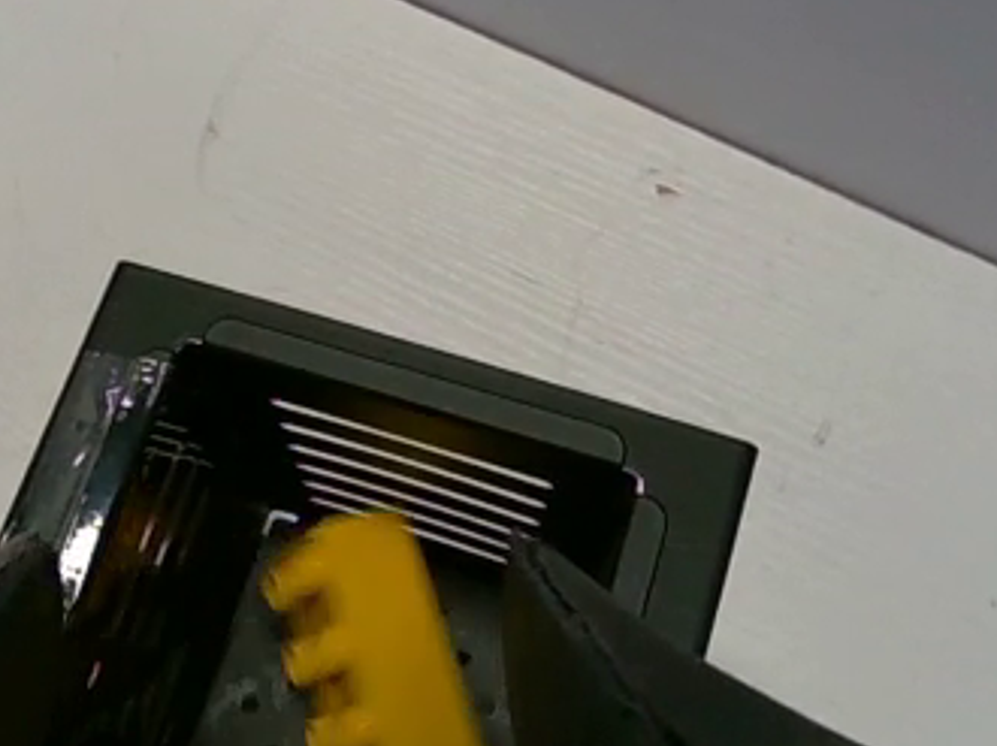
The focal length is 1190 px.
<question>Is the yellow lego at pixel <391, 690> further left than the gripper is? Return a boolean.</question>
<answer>False</answer>
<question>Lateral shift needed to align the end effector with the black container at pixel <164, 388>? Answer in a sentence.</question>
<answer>For the fingers to line up with the black container at pixel <164, 388>, the hand should shift 0.8 inches left.</answer>
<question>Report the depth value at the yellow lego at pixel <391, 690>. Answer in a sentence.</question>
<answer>The yellow lego at pixel <391, 690> is at a depth of 8.6 inches.</answer>
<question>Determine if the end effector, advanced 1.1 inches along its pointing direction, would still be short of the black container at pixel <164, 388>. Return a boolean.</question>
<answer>True</answer>
